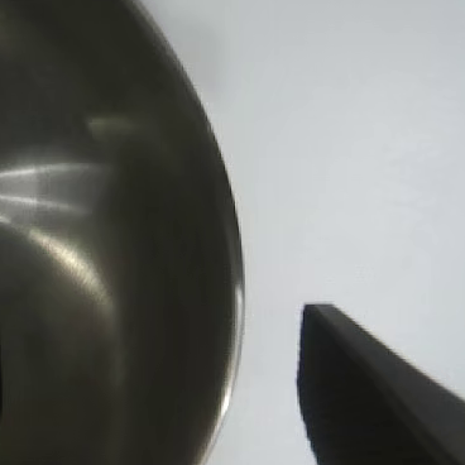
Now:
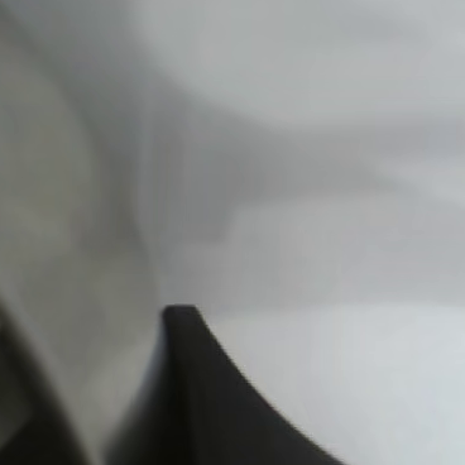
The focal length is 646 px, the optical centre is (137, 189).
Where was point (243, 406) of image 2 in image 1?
on the gripper
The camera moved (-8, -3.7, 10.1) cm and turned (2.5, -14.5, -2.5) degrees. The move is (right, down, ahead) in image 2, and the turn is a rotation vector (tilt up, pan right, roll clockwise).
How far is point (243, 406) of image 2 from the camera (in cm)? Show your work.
Same point in image 1: it moves with the camera, so can't triangulate
Depth by eye ≈ 8.3 cm
